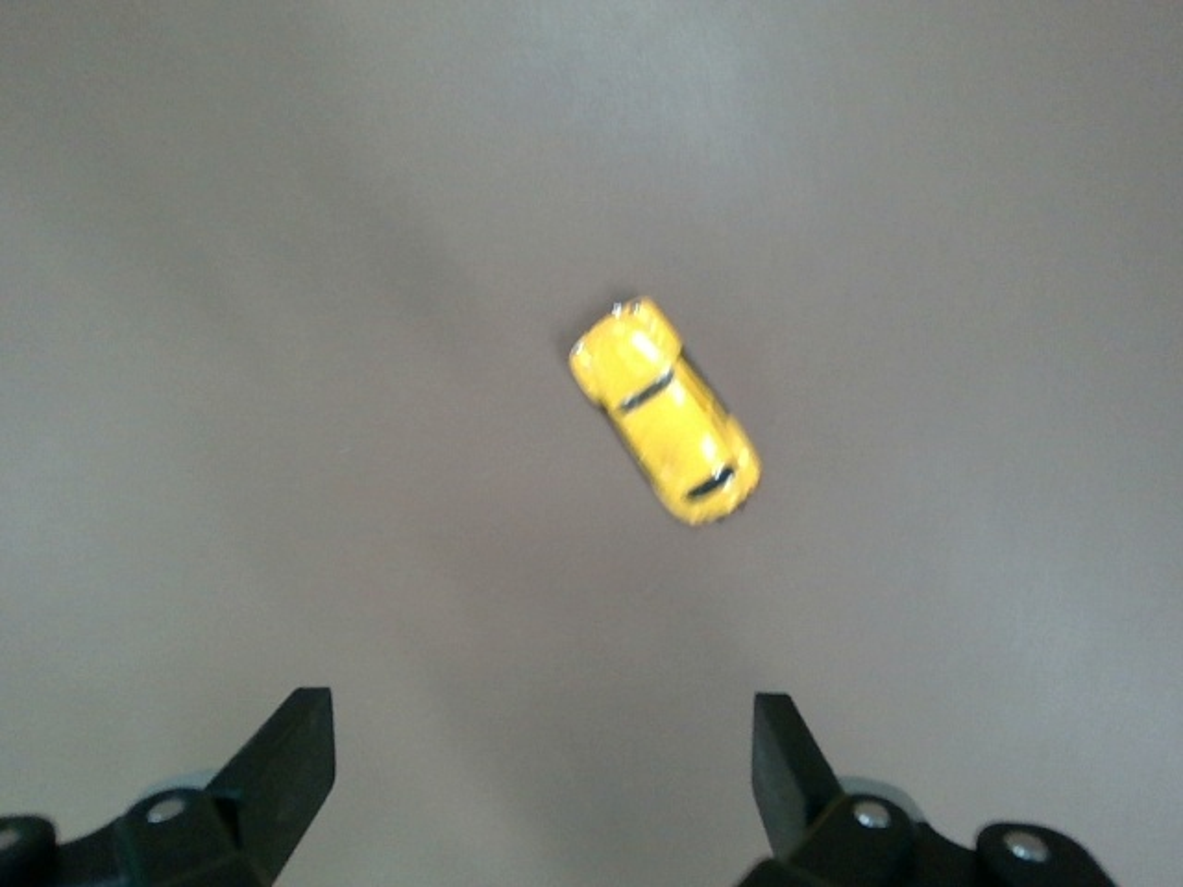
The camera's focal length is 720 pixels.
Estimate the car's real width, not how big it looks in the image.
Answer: Edge to edge, the car spans 0.044 m.
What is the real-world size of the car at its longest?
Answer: The real-world length of the car comes to approximately 0.104 m.
